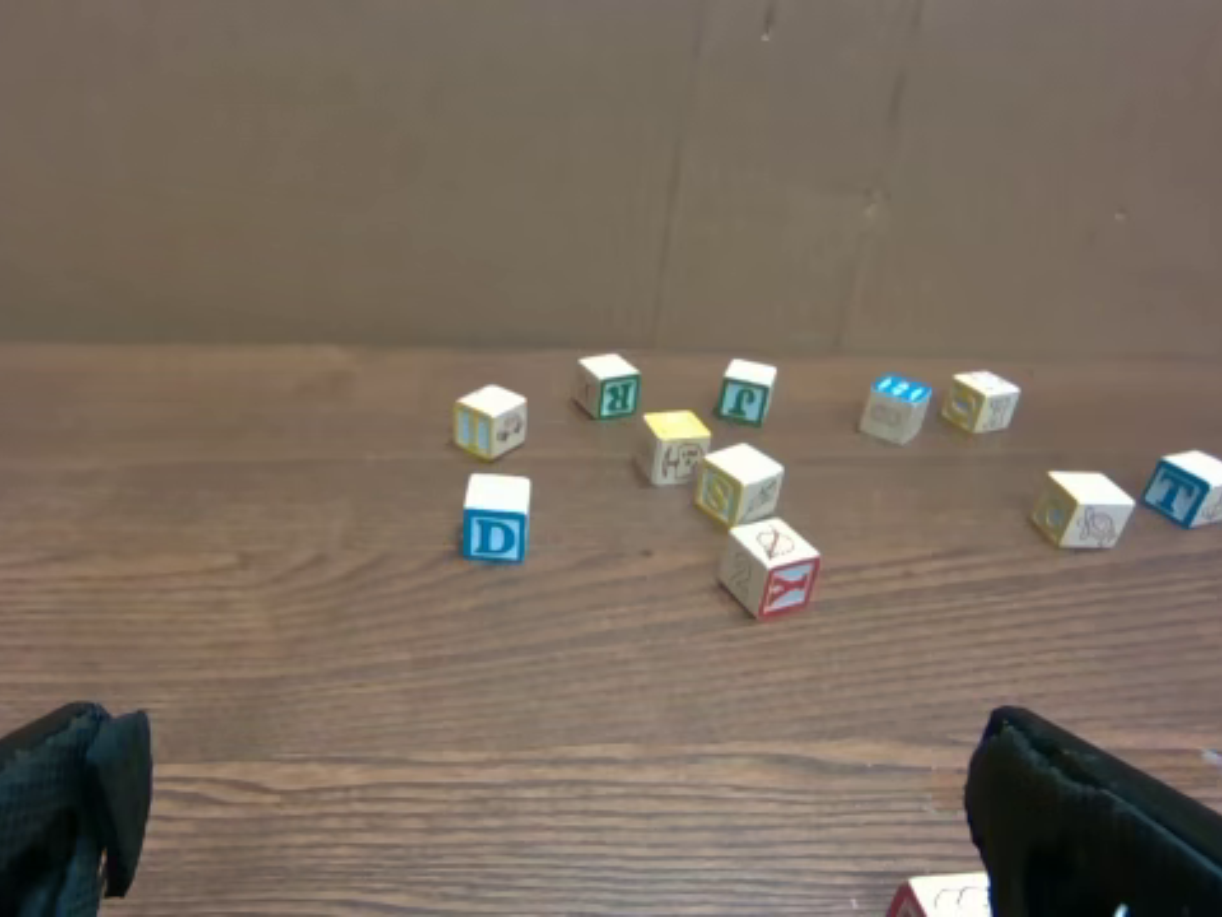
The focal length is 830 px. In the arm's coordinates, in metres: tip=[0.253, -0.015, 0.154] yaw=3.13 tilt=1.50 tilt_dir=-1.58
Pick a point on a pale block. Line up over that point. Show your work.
Pale block: pixel (770, 559)
Where the gripper would land: below the picture
Gap right in the picture ≈ 0.112 m
Gap up in the picture ≈ 0.223 m
Picture right, in the arm's axes = (cos(yaw), sin(yaw)) = (cos(3.13), sin(3.13)) = (-1.000, 0.012)
Picture up, in the arm's axes = (-sin(yaw), cos(yaw)) = (-0.012, -1.000)
Move = gap right × picture right + gap up × picture up = 0.112 × (-1.000, 0.012) + 0.223 × (-0.012, -1.000) = (-0.115, -0.222) m
Target = tip + move = (0.253, -0.015) + (-0.115, -0.222) = (0.138, -0.237) m
Length of the move = √((-0.115)² + (-0.222)²) = 0.250 m
Already lined up (within 0.02 m)? 0.250 ≥ 0.02, so no
